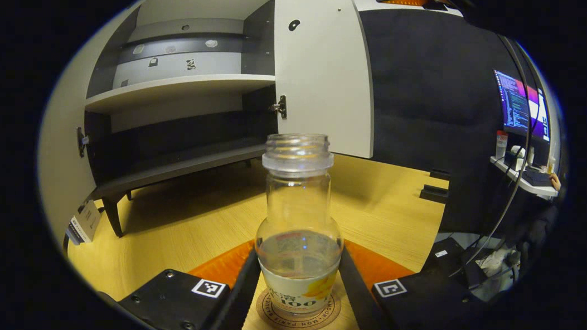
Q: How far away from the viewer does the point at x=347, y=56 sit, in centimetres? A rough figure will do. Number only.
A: 23
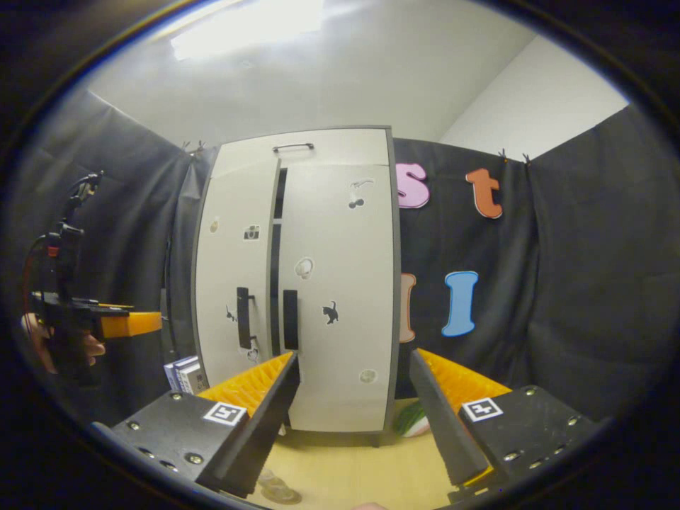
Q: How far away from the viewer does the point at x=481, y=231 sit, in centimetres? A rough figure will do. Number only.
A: 87
